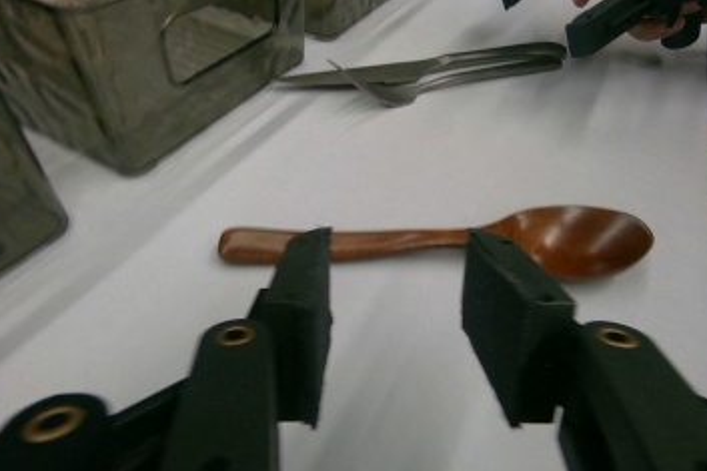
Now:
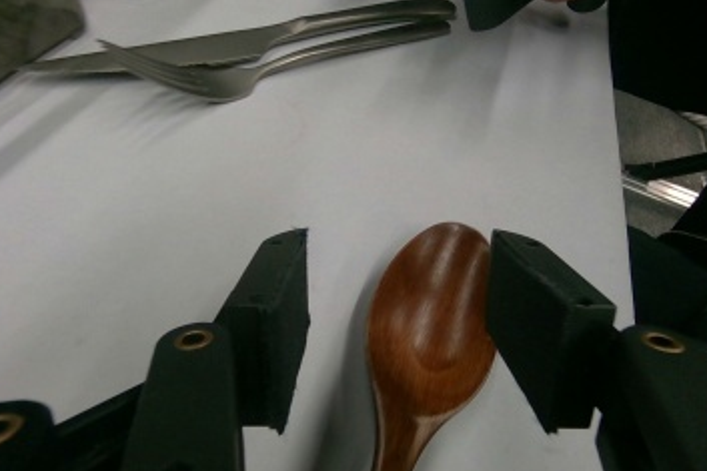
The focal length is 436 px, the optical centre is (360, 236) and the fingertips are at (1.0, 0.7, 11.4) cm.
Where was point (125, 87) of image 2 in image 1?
[331, 94]
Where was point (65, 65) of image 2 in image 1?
[297, 79]
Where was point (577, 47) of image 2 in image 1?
[670, 79]
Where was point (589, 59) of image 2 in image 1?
[681, 88]
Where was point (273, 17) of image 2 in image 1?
[424, 55]
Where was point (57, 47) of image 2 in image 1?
[287, 70]
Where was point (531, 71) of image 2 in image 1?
[626, 95]
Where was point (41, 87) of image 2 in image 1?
[281, 93]
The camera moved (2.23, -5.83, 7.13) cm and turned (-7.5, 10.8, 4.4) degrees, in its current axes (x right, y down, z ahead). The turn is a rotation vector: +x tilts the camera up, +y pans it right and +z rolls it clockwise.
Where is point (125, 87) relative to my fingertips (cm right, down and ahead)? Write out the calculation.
Match in image 1: (331, 94)
Lens distortion: small
Without the rotation = (331, 94) rotated by (7.5, -10.8, -4.4) degrees = (228, 28)
Parallax in x = 228 − 125 = 103 px
Pixels from centre = 228 − 360 = -132 px
Depth = (focal length × move right − pixels from centre × move ahead) / parallax = (436 × 2.23 − (-132) × 7.13) / 103 = (972.28 − (-941.16)) / 103 = 1913.44 / 103 = 18.6 cm
Right of the camera ≈ -10.2 cm
Down from the camera ≈ -6.4 cm
From the fingertips = (right, down, depth) − fingertips = (-10.2, -6.4, 18.6) − (1.0, 0.7, 11.4) = (-11.2, -7.1, 7.2) cm
Would closing now pinch that exact spot? no
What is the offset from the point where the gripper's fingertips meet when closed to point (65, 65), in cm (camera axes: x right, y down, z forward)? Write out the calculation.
Match in image 1: (297, 79)
Lens distortion: small
Without the rotation = (297, 79) rotated by (7.5, -10.8, -4.4) degrees = (187, 10)
Parallax in x = 187 − 65 = 122 px
Pixels from centre = 187 − 360 = -173 px
Depth = (focal length × move right − pixels from centre × move ahead) / parallax = (436 × 2.23 − (-173) × 7.13) / 122 = (972.28 − (-1233.49)) / 122 = 2205.77 / 122 = 18.1 cm
Right of the camera ≈ -12.4 cm
Down from the camera ≈ -7.2 cm
From the fingertips = (right, down, depth) − fingertips = (-12.4, -7.2, 18.1) − (1.0, 0.7, 11.4) = (-13.4, -7.9, 6.7) cm
Would closing now pinch that exact spot? no
